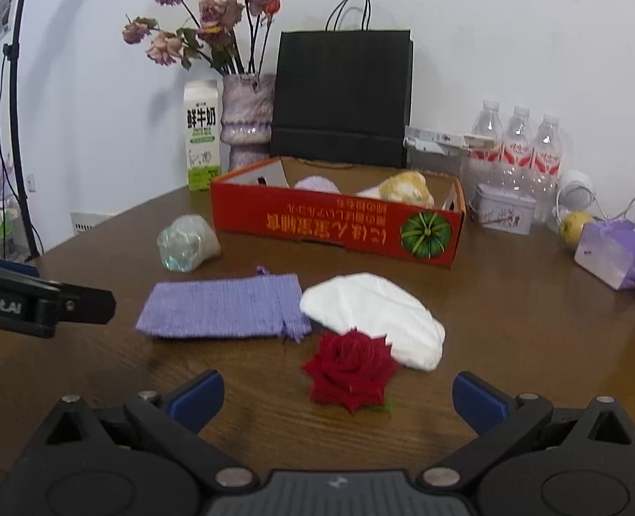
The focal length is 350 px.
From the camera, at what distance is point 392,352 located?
0.239m

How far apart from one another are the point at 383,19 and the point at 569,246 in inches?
22.23

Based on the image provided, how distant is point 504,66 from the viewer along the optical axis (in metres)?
0.549

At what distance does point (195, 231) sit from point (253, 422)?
0.751 feet

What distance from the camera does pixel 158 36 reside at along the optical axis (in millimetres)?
535

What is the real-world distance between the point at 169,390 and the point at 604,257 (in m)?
0.550

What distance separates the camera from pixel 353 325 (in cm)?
25.2

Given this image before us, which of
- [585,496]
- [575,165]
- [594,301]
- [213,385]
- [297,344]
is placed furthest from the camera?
[575,165]

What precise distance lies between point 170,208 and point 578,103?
0.818 m

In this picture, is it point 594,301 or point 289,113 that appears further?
point 289,113

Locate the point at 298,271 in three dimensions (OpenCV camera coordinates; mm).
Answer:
(-21, 14, 382)

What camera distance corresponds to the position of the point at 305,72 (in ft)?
1.958

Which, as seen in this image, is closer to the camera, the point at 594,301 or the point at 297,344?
the point at 297,344

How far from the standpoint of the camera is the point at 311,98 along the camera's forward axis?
611 millimetres

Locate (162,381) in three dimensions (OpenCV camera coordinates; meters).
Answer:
(-0.112, 0.085, 0.224)

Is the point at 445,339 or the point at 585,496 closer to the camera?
the point at 585,496

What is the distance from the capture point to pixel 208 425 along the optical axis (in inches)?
7.55

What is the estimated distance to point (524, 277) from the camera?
38.8 cm

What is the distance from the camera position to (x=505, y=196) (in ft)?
1.735

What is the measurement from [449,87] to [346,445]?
26.32 inches

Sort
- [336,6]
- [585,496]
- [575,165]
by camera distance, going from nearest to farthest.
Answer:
[585,496], [575,165], [336,6]

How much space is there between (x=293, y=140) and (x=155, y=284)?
0.413 m

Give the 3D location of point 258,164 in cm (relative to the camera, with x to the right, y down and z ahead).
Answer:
(-10.1, -15.9, 58.2)
